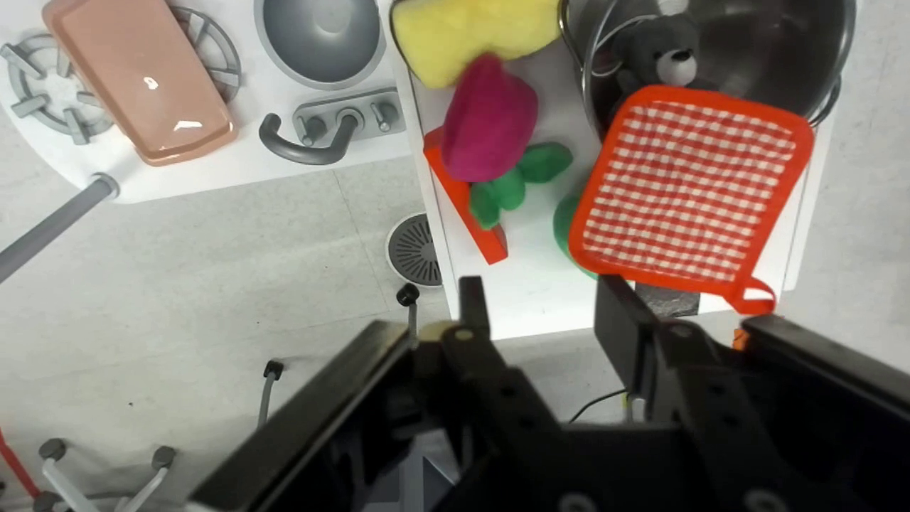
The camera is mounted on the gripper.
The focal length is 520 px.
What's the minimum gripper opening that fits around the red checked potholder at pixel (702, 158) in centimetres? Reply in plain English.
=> That'd be about 9.7 cm.
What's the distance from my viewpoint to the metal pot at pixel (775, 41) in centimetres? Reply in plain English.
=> I'd estimate 26.6 cm.
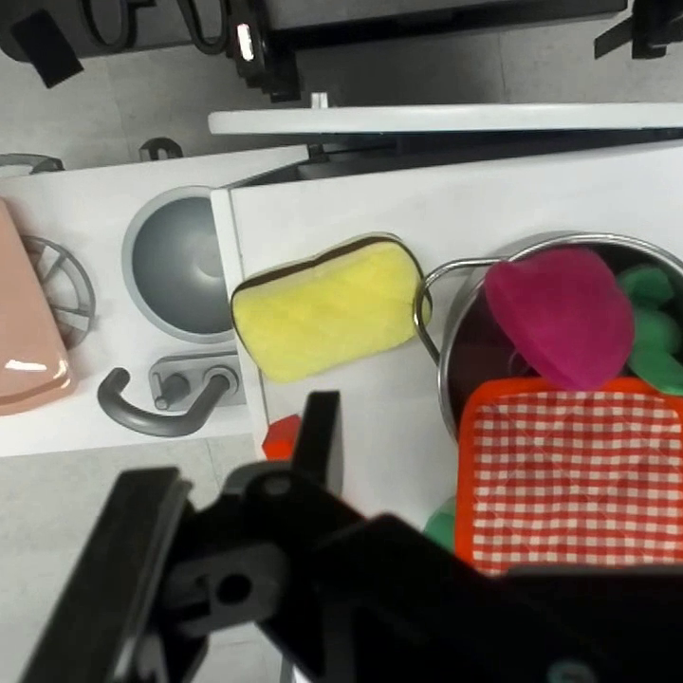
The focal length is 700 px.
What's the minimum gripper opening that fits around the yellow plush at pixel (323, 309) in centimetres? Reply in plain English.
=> That'd be about 4.8 cm.
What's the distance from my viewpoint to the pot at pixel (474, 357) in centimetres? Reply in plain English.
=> I'd estimate 31.0 cm.
